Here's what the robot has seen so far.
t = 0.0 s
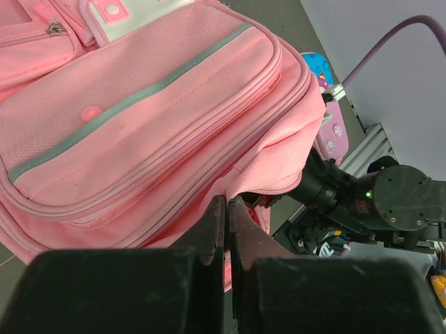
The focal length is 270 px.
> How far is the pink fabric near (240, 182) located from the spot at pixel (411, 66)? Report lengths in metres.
Around 0.616 m, point to point.
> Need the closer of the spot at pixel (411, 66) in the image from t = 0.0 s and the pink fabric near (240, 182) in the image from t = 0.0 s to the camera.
Pretty sure it's the pink fabric near (240, 182) in the image from t = 0.0 s.
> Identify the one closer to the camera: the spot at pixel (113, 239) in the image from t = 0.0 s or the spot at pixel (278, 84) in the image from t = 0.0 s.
The nearer one is the spot at pixel (113, 239) in the image from t = 0.0 s.
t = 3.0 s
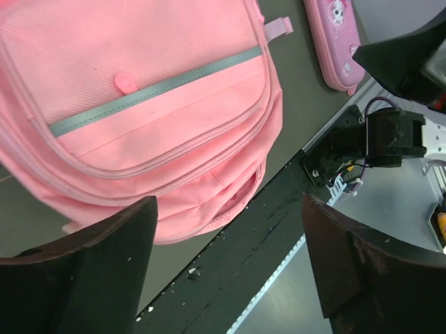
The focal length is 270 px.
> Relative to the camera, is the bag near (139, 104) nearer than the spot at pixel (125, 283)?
no
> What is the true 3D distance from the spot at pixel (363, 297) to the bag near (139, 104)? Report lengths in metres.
I'd say 0.203 m.
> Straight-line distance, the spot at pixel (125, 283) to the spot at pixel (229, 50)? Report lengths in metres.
Straight line: 0.238 m.
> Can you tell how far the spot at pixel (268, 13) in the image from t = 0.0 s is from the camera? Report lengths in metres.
The camera is 0.549 m from the spot at pixel (268, 13) in the image from t = 0.0 s.
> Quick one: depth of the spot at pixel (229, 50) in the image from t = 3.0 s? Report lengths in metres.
The camera is 0.273 m from the spot at pixel (229, 50) in the image from t = 3.0 s.
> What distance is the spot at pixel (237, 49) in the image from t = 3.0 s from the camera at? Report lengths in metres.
About 0.279 m.
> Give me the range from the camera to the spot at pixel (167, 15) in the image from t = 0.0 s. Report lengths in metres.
The camera is 0.244 m from the spot at pixel (167, 15) in the image from t = 0.0 s.
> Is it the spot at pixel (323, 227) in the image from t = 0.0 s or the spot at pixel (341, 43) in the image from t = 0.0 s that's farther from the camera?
The spot at pixel (341, 43) in the image from t = 0.0 s, it's more distant.
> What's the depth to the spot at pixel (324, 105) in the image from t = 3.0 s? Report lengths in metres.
About 0.514 m.
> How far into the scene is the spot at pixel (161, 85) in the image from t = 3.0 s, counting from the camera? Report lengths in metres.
Roughly 0.232 m from the viewpoint.
